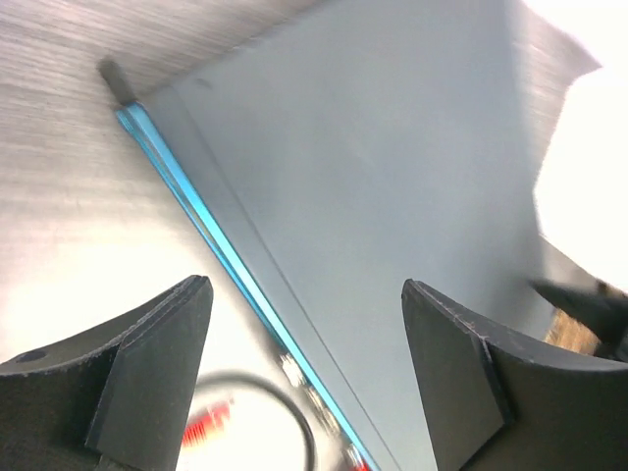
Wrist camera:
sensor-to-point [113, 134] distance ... 20.5 centimeters
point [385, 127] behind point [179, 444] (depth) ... 14.8 centimeters
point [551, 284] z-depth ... 40.5 centimeters
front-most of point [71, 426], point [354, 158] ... point [71, 426]
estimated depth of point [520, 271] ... 40.8 centimeters
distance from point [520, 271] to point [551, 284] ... 3.5 centimeters
